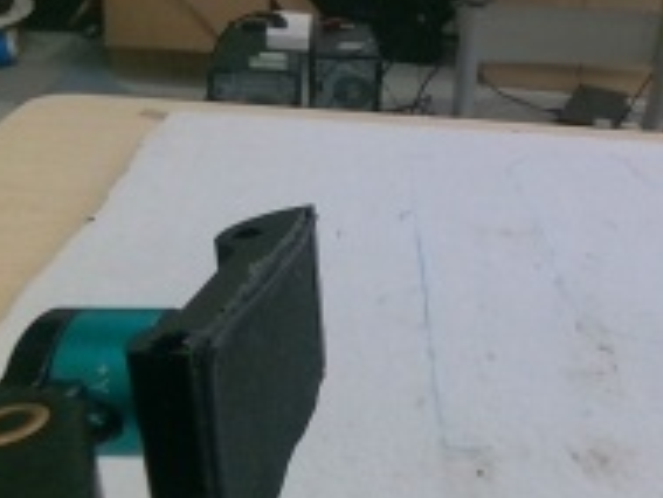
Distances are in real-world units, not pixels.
measured distance the spot at column 254, row 485 to the spot at column 524, row 440 - 15.1 cm
camera range to the spot at column 201, row 250 - 31.1 cm
3D distance between the spot at column 591, row 103 and the spot at column 236, row 492 - 248.8 cm
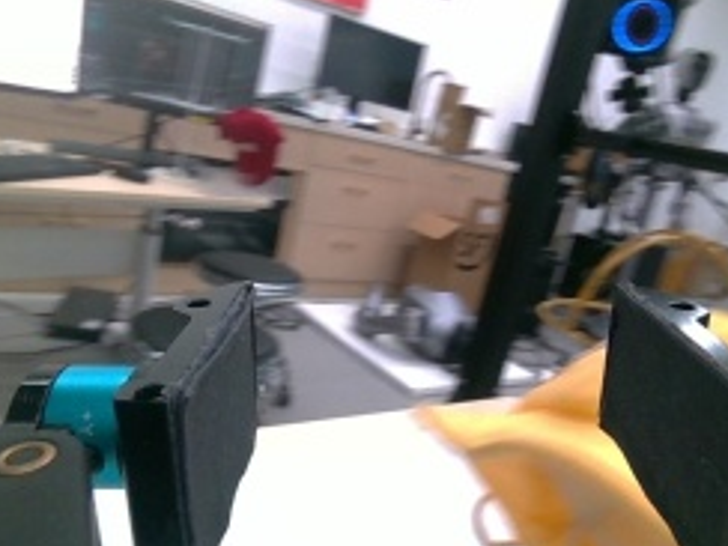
measured distance the spot at column 368, row 505 to the spot at column 586, row 207 - 345.8 cm
camera range to the spot at column 82, row 350 - 211.7 cm
3D distance between the spot at column 261, row 37 and the spot at column 28, row 490 - 205.3 cm
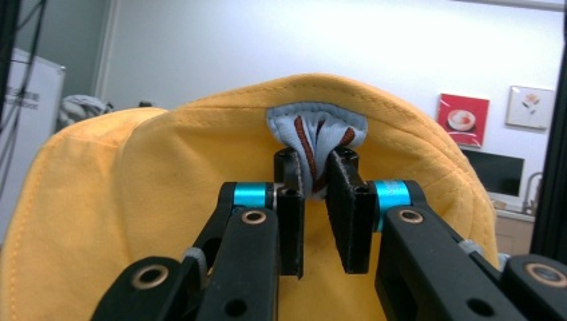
measured distance the spot at column 91, row 104 to the spot at column 464, row 28 - 367.3 cm
camera range to the spot at column 488, row 59 - 292.6 cm
3D distance between the spot at column 508, row 98 and the spot at column 512, row 179 - 83.5 cm
